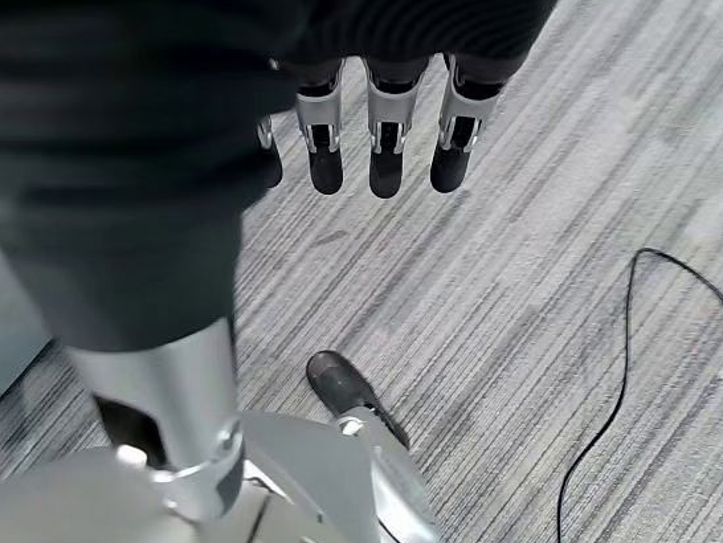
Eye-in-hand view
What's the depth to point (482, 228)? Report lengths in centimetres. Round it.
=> roughly 61 centimetres
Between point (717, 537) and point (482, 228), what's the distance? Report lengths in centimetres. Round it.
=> roughly 49 centimetres
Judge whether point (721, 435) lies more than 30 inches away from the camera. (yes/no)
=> no
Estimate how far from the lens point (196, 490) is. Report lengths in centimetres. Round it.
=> roughly 10 centimetres
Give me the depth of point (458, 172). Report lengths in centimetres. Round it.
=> roughly 17 centimetres
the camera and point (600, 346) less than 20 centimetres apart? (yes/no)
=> no
